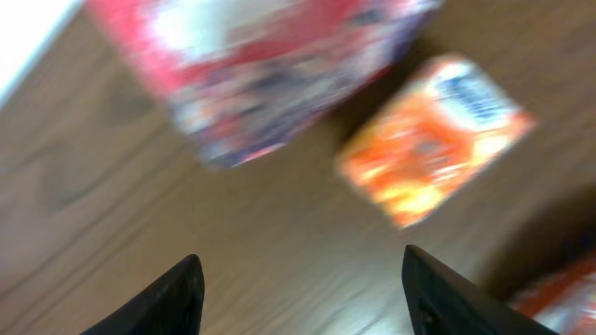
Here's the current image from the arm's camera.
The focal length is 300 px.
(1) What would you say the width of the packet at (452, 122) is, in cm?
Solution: 5.1 centimetres
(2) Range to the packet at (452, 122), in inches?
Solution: 5.5 inches
